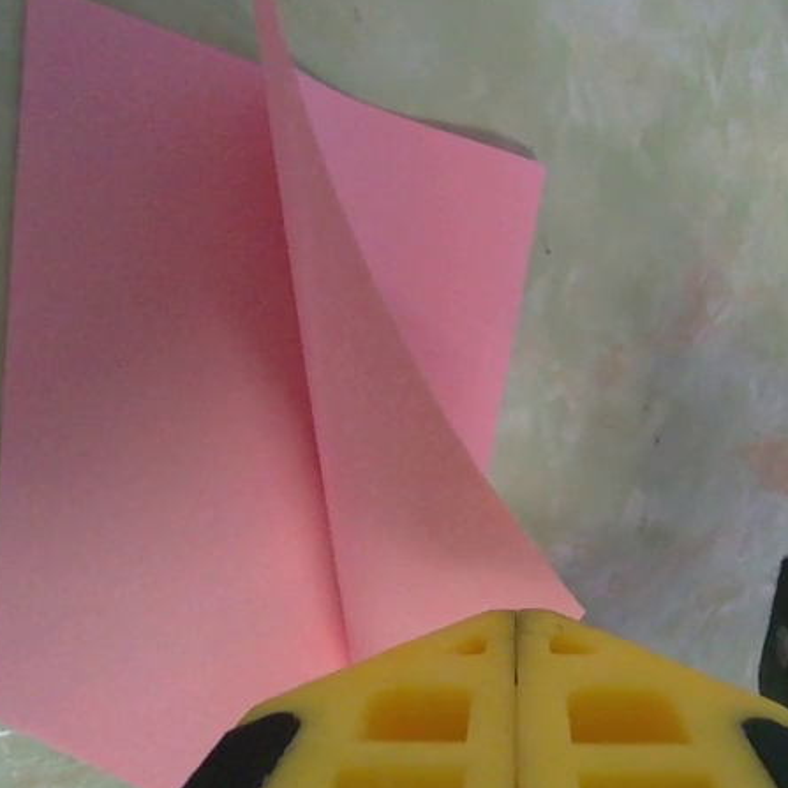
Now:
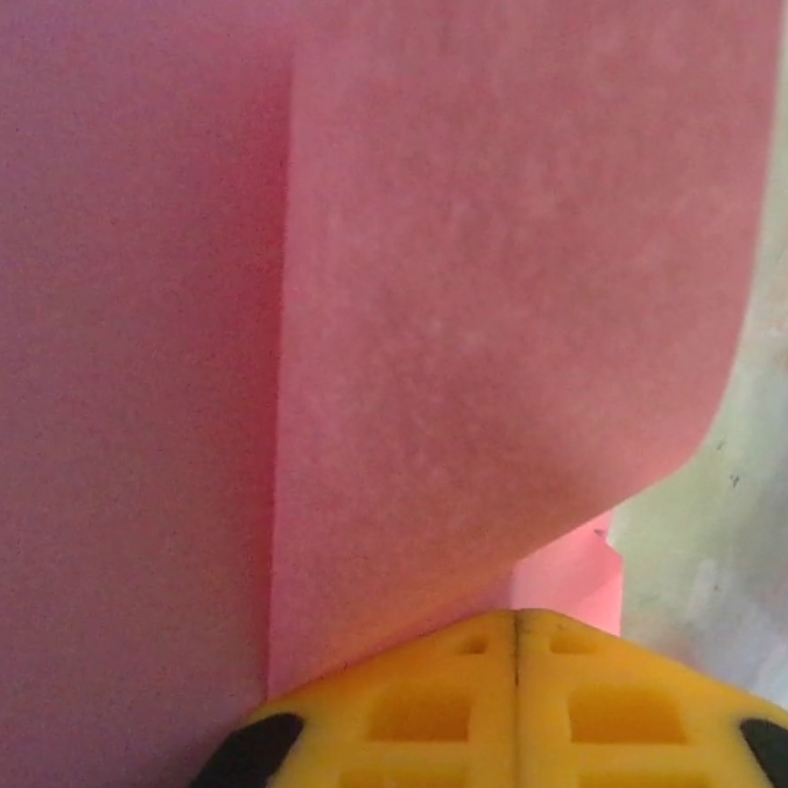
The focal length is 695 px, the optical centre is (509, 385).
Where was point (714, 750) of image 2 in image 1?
on the gripper
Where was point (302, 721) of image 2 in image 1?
on the gripper
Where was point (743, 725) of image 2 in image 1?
on the gripper
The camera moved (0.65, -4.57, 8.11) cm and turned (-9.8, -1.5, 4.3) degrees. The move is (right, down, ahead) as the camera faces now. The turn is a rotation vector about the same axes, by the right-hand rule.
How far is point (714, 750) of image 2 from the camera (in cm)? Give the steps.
In image 1: it moves with the camera, so can't triangulate
Estimated depth ≈ 5.9 cm
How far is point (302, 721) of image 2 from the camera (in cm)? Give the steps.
In image 1: it moves with the camera, so can't triangulate
Estimated depth ≈ 6.4 cm
